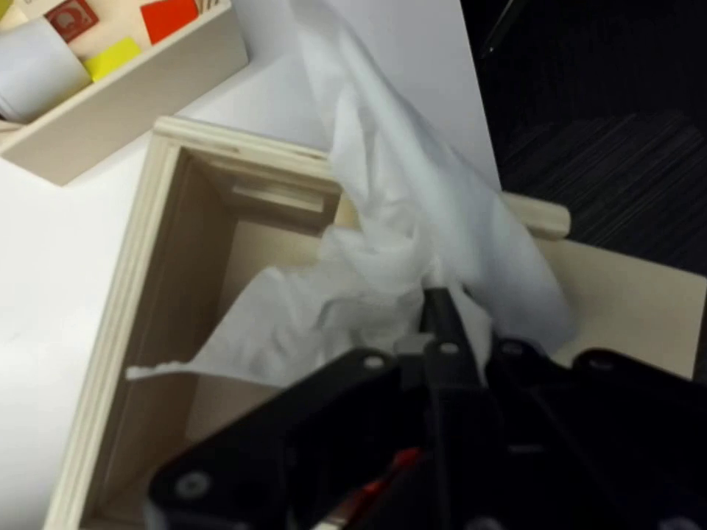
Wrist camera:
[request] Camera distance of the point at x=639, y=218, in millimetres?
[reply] About 1128 mm.
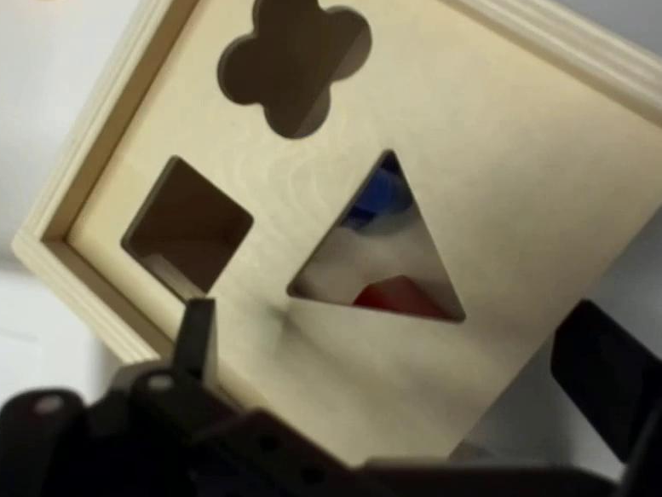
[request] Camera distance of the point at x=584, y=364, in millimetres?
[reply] About 150 mm.
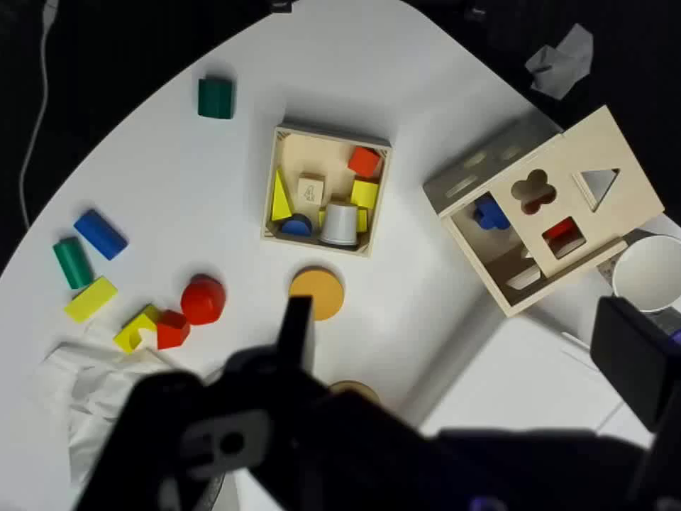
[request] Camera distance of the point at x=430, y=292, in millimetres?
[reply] About 700 mm.
